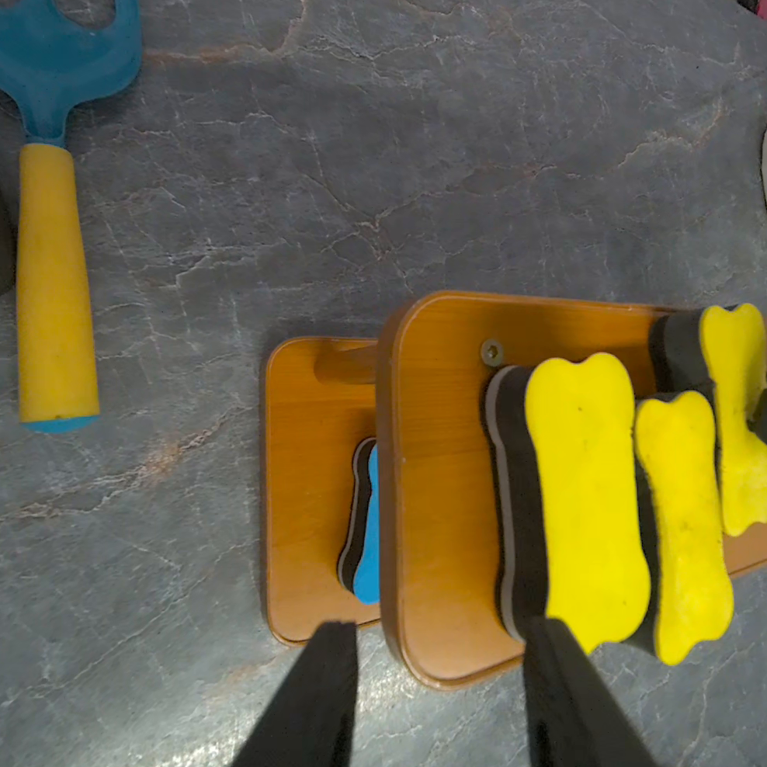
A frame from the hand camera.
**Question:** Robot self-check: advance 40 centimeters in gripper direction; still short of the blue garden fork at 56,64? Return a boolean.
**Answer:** false

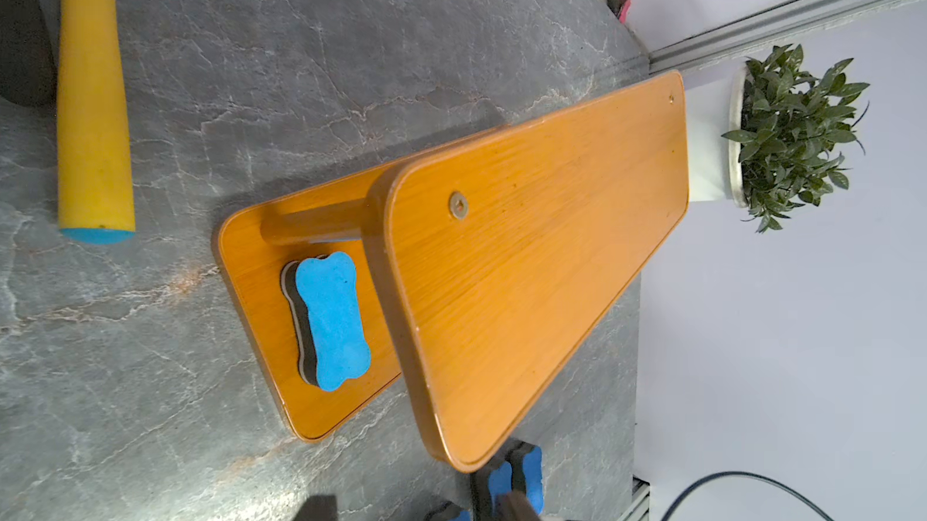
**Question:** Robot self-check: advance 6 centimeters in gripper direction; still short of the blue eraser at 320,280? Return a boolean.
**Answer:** true

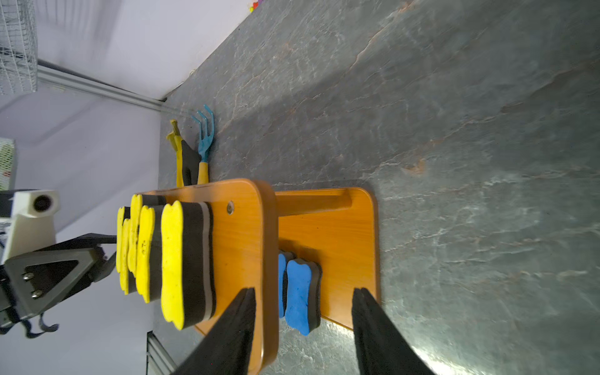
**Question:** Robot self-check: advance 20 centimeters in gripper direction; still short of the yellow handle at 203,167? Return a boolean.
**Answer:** true

